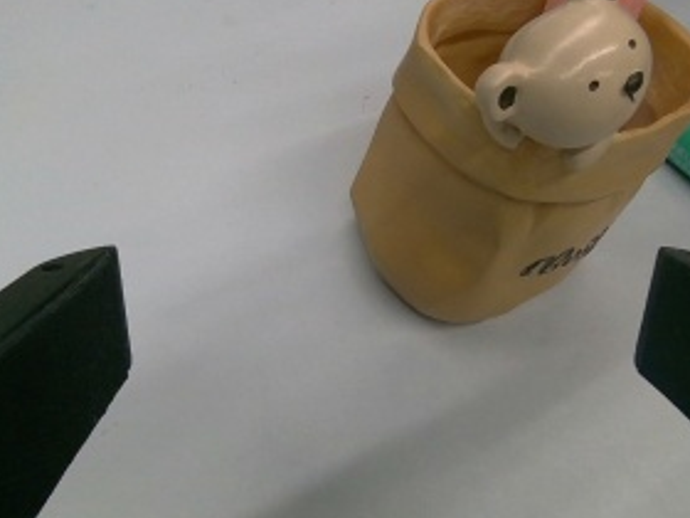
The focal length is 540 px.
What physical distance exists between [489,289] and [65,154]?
0.158 meters

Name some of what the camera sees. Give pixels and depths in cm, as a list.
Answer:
- cup (496, 201): 12.7 cm

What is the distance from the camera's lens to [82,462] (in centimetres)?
13.9

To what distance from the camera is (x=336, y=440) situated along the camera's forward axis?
149 mm

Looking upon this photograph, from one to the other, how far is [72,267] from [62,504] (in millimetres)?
85

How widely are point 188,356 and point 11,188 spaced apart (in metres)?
0.092

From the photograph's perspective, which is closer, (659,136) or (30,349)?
(30,349)

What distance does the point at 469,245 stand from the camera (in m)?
0.140

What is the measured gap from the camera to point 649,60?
0.096 meters

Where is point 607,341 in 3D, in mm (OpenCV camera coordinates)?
(87, 27, 176)

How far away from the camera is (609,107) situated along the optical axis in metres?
0.094

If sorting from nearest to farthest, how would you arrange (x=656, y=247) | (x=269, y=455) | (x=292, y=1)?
(x=269, y=455), (x=656, y=247), (x=292, y=1)

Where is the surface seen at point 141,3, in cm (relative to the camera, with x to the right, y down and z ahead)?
(-9.6, -12.1, 25.1)

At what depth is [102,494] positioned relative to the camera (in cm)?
13.5

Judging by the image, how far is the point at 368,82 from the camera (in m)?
0.236

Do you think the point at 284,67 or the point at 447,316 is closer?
the point at 447,316

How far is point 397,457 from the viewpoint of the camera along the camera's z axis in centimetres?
14.9

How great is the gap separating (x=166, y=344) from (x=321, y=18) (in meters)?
0.179
